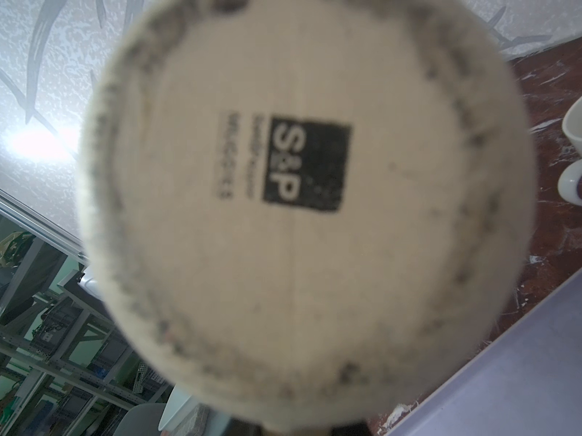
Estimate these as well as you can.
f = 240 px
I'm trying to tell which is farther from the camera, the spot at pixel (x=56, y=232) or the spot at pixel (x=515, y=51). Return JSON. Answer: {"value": "spot at pixel (x=56, y=232)"}
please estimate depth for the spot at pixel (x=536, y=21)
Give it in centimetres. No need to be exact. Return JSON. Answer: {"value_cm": 48}
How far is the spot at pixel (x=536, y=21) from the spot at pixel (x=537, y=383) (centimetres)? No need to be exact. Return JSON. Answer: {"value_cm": 62}
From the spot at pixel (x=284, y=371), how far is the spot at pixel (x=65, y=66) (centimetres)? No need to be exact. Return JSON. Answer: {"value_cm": 81}
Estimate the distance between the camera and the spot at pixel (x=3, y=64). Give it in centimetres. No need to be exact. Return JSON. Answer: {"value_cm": 56}
